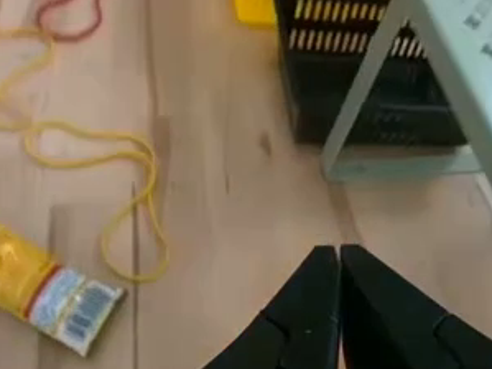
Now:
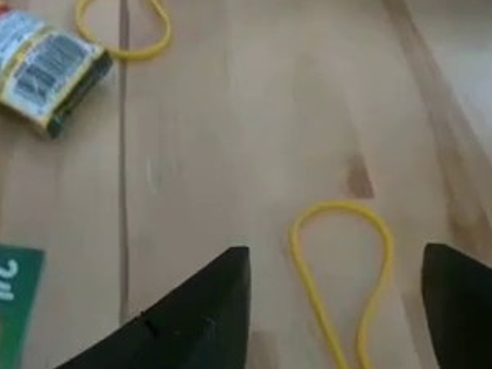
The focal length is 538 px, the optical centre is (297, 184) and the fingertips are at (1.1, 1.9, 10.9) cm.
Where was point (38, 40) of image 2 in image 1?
[79, 294]
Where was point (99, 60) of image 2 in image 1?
[119, 298]
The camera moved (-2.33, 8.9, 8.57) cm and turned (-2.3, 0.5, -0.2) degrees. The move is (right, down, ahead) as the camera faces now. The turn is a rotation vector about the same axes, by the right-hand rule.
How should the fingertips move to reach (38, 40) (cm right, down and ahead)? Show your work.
Same point in image 1: (79, 294)
Lens distortion: small
Corrected for the turn = (79, 294) rotated by (2.3, -0.5, 0.2) degrees = (75, 271)
Parallax in y = 271 - 40 = 231 px
Pixels from centre = 271 - 184 = 87 px
Depth = (focal length * move down - pixels from centre * move ahead) / parallax = (538 * 8.9 - 87 * 8.57) / 231 = (4788.2 - 745.59) / 231 = 4042.61 / 231 = 17.5 cm
Right of the camera = (x - centre x) * depth / focal length = (38 - 297) * 17.5 / 538 = -8.4 cm
Down from the camera = (y - centre y) * depth / focal length = (40 - 184) * 17.5 / 538 = -4.7 cm
Offset = (right, down, depth) - fingertips = (-8.4, -4.7, 17.5) - (1.1, 1.9, 10.9) = (-9.5, -6.6, 6.6) cm
Between the fingers? no
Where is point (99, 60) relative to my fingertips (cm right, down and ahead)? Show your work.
Same point in image 1: (119, 298)
Lens distortion: small
Corrected for the turn = (119, 298) rotated by (2.3, -0.5, 0.2) degrees = (115, 275)
Parallax in y = 275 - 60 = 215 px
Pixels from centre = 275 - 184 = 91 px
Depth = (focal length * move down - pixels from centre * move ahead) / parallax = (538 * 8.9 - 91 * 8.57) / 215 = (4788.2 - 779.87) / 215 = 4008.33 / 215 = 18.6 cm
Right of the camera = (x - centre x) * depth / focal length = (99 - 297) * 18.6 / 538 = -6.8 cm
Down from the camera = (y - centre y) * depth / focal length = (60 - 184) * 18.6 / 538 = -4.3 cm
Offset = (right, down, depth) - fingertips = (-6.8, -4.3, 18.6) - (1.1, 1.9, 10.9) = (-7.9, -6.2, 7.7) cm
Between the fingers? no
